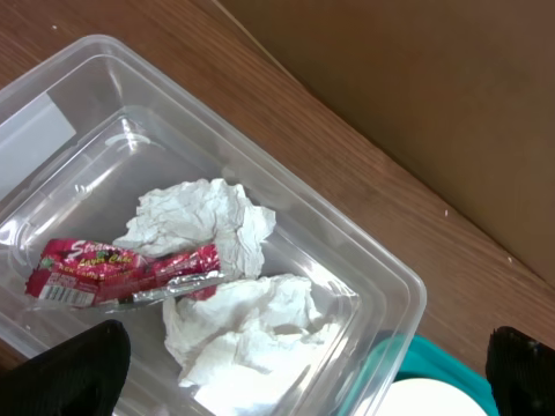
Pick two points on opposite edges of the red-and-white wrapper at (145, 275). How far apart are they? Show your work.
Real span ~ 13.3 cm
Opposite edges: (33, 271), (220, 279)
Span in pixels = sqrt((220 - 33)**2 + (279 - 271)**2) = 187 px
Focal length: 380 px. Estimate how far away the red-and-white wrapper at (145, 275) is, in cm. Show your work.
Distance from the camera = focal length * real span / span in pixels = 380 * 13.3 / 187 = 27.0 cm
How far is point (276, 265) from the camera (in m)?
0.354
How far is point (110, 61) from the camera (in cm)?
28.3
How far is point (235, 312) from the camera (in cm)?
31.8
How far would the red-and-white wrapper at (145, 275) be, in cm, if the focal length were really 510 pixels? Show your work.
Distance from the camera = focal length * real span / span in pixels = 510 * 13.3 / 187 = 36.3 cm
